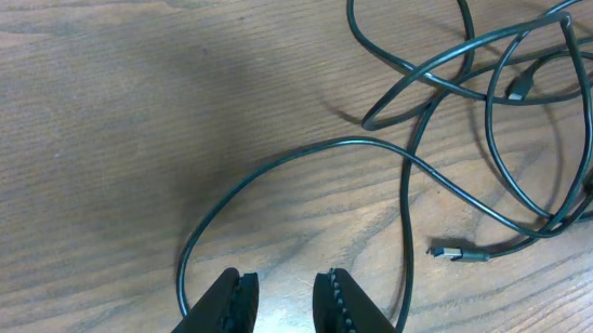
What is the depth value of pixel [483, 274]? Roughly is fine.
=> 24cm
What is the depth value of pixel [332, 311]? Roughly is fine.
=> 8cm
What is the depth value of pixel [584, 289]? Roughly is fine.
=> 25cm
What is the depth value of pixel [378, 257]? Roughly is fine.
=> 23cm
